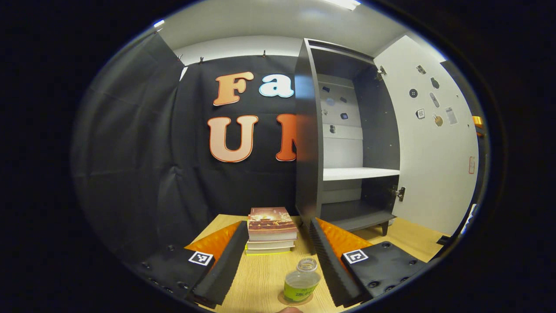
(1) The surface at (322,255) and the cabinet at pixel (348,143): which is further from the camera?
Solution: The cabinet at pixel (348,143).
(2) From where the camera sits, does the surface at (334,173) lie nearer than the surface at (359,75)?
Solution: Yes.
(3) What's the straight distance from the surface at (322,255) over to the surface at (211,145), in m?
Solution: 0.859 m.
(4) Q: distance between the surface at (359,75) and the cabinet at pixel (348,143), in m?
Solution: 0.475 m.
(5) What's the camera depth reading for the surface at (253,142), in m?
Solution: 0.803 m.
